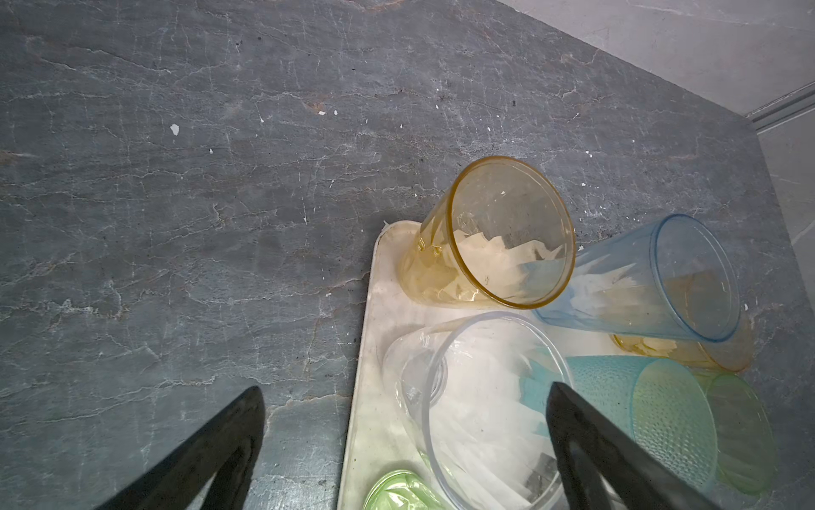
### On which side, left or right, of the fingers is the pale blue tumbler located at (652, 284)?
The pale blue tumbler located at (652, 284)? right.

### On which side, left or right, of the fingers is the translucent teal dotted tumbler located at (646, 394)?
The translucent teal dotted tumbler located at (646, 394)? right.

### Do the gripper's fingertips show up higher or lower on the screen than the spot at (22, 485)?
The gripper's fingertips are higher in the camera image.

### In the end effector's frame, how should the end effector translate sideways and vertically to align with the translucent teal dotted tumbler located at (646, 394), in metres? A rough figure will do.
The gripper should go 0.16 m to the right and 0.08 m down.

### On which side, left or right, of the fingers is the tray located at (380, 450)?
The tray located at (380, 450)? left.

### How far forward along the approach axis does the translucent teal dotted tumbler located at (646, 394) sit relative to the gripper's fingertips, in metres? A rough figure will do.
Approx. 0.06 m.

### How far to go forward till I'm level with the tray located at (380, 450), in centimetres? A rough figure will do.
Something like 8 cm.

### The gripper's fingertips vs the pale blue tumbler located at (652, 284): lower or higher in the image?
The gripper's fingertips are lower in the image.

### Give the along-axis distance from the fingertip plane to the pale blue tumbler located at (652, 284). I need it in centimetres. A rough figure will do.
That'd be 9 cm.

